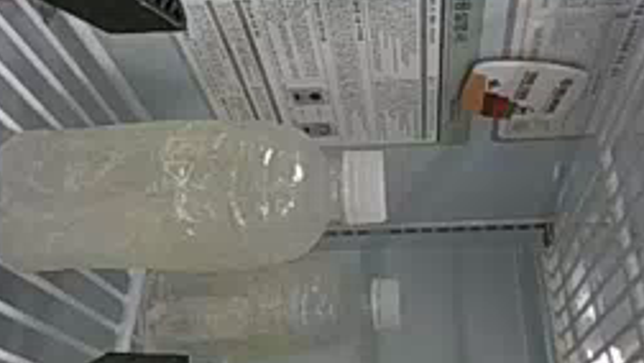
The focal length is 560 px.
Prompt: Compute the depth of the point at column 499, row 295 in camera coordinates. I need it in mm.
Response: approx. 473 mm

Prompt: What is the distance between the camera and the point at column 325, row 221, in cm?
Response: approx. 23.3 cm

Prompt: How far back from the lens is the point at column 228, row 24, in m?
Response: approx. 0.295 m

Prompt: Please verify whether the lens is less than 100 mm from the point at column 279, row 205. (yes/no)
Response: no

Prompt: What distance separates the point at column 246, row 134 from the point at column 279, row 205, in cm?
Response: approx. 3.1 cm

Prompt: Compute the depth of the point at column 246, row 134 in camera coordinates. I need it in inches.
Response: approx. 8.7 in

